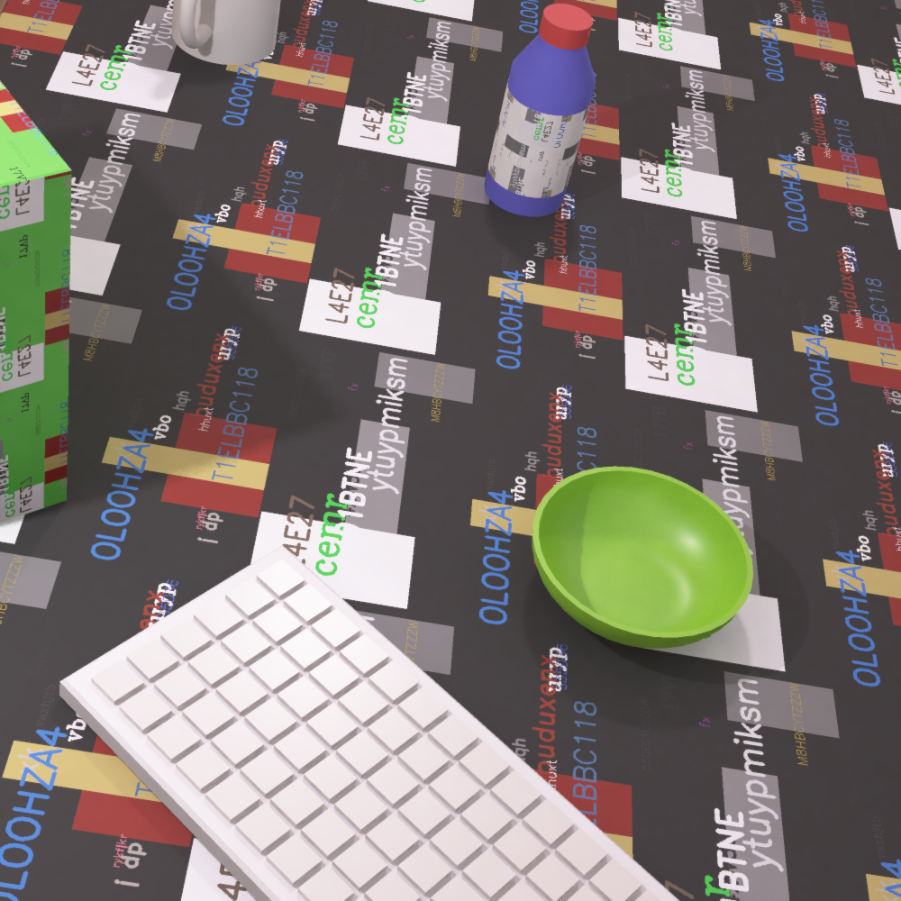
- viewer distance to the bottle near x=542, y=115: 0.972 m
- the bowl near x=641, y=557 camera depth: 0.824 m
- sensor-to-surface at x=72, y=353 distance: 0.862 m
- camera range to the surface at x=694, y=741: 0.751 m
- the surface at x=530, y=824 camera range: 0.683 m
